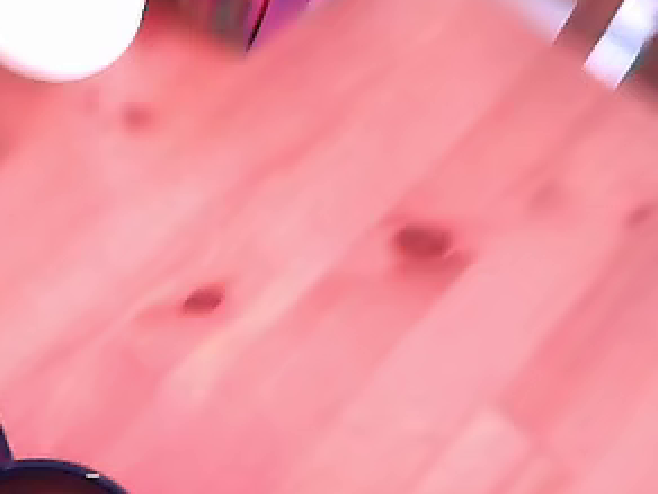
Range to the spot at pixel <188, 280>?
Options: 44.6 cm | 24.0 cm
44.6 cm
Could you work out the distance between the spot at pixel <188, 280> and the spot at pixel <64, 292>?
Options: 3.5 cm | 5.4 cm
5.4 cm
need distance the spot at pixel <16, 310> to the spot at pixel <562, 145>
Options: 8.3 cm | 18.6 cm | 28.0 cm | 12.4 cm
28.0 cm
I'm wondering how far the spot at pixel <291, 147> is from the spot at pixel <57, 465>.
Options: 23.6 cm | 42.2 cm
23.6 cm
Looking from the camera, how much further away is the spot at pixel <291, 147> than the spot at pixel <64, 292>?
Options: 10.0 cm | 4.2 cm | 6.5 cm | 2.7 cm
6.5 cm
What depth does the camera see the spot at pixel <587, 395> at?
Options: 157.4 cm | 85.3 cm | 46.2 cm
46.2 cm
